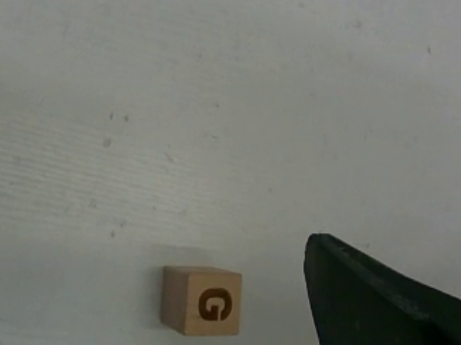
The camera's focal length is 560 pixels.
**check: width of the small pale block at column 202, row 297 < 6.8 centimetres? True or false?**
True

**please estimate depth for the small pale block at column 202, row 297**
27 centimetres

